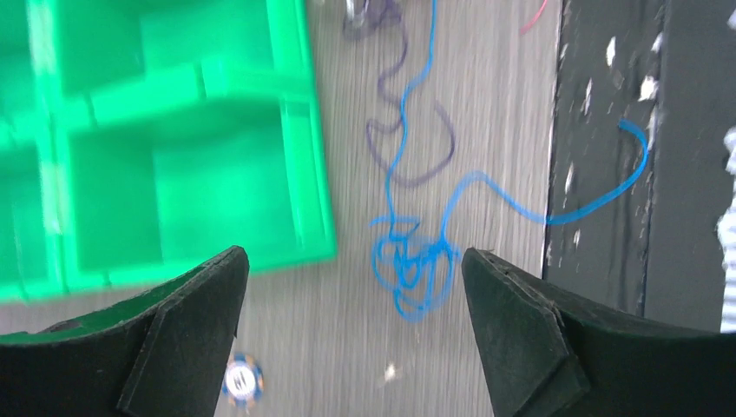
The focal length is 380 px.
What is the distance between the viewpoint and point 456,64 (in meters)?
0.28

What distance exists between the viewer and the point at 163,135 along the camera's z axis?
11.45 inches

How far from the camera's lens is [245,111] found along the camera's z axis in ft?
0.85

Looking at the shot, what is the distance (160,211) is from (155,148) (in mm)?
55

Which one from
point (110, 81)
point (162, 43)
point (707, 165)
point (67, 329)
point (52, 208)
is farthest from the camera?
point (162, 43)

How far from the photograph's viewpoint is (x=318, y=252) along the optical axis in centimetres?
25.3

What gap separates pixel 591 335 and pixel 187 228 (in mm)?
322

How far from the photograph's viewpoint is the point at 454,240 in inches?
10.72

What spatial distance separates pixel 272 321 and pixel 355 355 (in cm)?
7.3

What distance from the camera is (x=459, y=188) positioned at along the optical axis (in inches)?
10.73

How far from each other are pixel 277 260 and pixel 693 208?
26.5 centimetres

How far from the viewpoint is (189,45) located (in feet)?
1.07

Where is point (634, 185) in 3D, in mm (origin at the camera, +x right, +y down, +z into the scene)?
(176, -16, 245)

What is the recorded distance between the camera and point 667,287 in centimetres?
23.8

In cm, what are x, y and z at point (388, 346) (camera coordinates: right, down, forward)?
(1.5, 10.3, 28.2)

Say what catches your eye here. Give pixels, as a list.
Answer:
- blue cable (409, 261)

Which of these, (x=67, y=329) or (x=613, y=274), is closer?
(x=67, y=329)

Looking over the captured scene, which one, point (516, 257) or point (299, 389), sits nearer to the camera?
point (516, 257)
